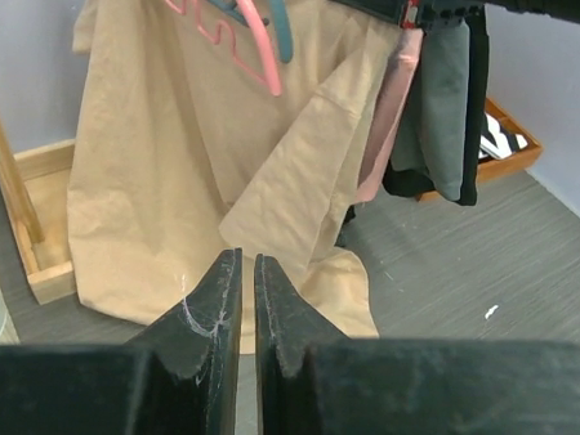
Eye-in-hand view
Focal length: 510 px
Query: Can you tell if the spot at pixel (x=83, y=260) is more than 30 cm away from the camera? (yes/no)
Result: yes
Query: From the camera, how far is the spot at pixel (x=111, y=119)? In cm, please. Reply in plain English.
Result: That's 58.9 cm.
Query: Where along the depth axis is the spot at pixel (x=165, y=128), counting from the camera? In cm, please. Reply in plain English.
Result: Somewhere near 62.5 cm.
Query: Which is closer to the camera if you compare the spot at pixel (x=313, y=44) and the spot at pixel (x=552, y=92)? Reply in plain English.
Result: The spot at pixel (x=313, y=44).
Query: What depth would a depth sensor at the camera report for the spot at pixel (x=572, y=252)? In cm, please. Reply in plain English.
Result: Approximately 84.3 cm.
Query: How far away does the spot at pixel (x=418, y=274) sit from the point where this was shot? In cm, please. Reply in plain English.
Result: The depth is 77.0 cm.
